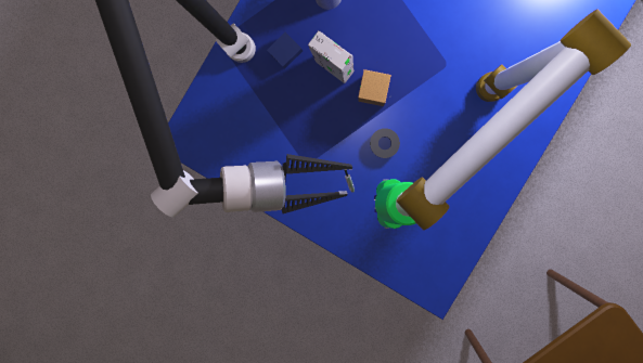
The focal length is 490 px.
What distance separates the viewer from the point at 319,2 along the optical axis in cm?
115.5

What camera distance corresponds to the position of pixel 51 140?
6.412ft

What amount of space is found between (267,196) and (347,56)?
0.38 metres

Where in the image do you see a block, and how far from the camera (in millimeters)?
[284, 50], 1170 millimeters

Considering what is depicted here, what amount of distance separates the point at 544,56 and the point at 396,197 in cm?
30.4

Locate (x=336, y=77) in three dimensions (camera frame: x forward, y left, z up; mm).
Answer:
(1188, -37, 254)

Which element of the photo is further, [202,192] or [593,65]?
[202,192]

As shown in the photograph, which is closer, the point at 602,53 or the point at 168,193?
the point at 602,53

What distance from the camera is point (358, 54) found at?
118.7 centimetres

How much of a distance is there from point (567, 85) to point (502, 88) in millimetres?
456

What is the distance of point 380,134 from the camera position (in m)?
1.17

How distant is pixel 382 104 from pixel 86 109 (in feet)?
4.33

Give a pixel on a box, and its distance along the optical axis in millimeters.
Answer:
(332, 56), 1006 millimeters

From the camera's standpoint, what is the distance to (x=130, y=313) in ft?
6.44

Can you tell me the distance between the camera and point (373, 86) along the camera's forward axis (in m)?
1.11

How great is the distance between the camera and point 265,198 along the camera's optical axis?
2.577 ft

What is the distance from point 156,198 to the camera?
0.76 metres

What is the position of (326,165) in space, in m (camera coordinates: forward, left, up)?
(0.826, -0.009, 0.028)
